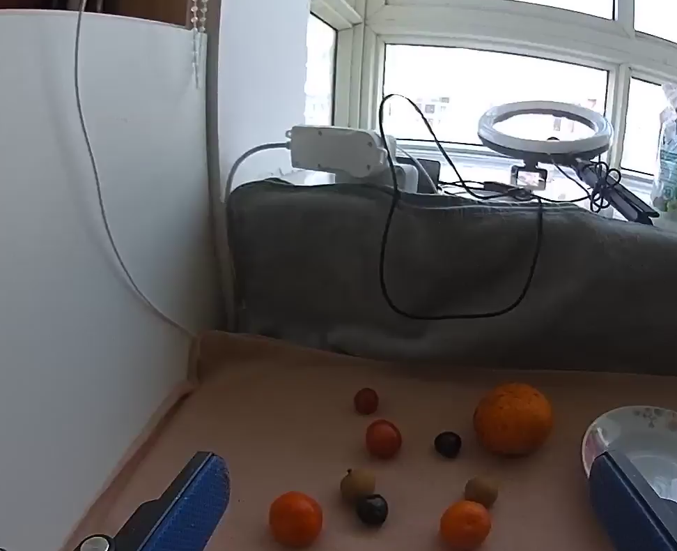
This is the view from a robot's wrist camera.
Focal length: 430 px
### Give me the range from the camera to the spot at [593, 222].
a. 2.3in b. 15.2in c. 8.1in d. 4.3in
b

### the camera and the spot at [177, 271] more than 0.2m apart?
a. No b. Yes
b

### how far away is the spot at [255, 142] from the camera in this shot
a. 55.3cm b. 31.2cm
a

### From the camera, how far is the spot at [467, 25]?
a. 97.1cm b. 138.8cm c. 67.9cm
a

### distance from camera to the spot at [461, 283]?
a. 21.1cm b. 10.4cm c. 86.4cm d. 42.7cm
d

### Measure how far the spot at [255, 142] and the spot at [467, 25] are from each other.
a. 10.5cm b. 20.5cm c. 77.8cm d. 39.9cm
c

